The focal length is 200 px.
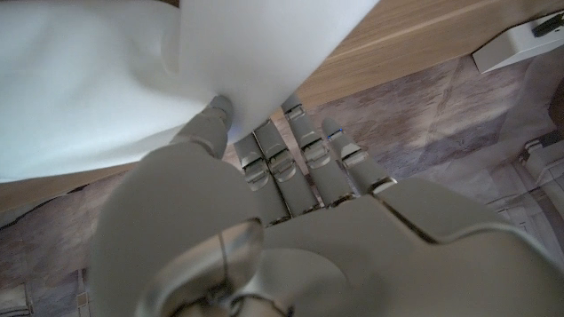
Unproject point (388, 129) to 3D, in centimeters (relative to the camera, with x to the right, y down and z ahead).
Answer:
(21.6, -5.4, 40.9)

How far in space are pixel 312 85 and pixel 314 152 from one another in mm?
236

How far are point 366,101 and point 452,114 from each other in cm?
16.5

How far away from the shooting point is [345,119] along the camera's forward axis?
1.393 ft

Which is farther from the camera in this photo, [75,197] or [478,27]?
[75,197]

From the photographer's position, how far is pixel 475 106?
0.409m

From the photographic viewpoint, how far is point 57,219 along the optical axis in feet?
1.497

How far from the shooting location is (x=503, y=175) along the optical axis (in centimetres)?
36.9

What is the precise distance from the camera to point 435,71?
43.5cm

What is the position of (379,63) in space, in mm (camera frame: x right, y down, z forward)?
(161, -144, 335)

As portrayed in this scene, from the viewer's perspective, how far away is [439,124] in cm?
40.3

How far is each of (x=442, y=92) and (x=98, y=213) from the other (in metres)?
0.793

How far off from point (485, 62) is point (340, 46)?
37.4 cm

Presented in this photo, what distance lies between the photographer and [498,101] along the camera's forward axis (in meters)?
0.412

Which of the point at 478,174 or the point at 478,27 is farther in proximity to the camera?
the point at 478,174

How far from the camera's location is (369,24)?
0.759 feet

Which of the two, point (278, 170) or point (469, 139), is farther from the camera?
point (469, 139)

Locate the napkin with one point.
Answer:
[131,71]
